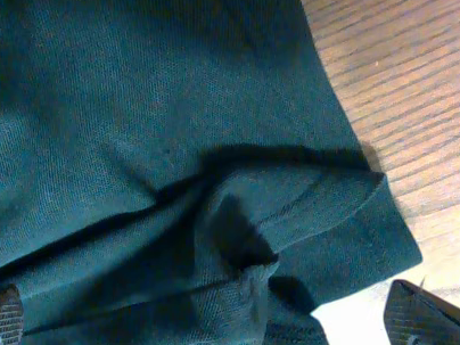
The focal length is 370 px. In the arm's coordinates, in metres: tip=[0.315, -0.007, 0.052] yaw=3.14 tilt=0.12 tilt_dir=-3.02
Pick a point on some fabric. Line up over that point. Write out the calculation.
Fabric: at (101, 156)
Spot straight below the gripper: (184, 207)
Offset right in the picture ≈ -0.030 m
Offset up in the picture ≈ 0.023 m
Picture right, in the arm's axes = (cos(yaw), sin(yaw)) = (cos(3.14), sin(3.14)) = (-1.000, 0.002)
Picture up, in the arm's axes = (-sin(yaw), cos(yaw)) = (-0.002, -1.000)
Move = offset right × picture right + offset up × picture up = -0.030 × (-1.000, 0.002) + 0.023 × (-0.002, -1.000) = (0.030, -0.023) m
New position = tip + move = (0.315, -0.007) + (0.030, -0.023) = (0.345, -0.030) m
Length of the move = √(0.030² + (-0.023)²) = 0.038 m
Lined up to begin with (within 0.02 m)? 0.038 ≥ 0.02, so no
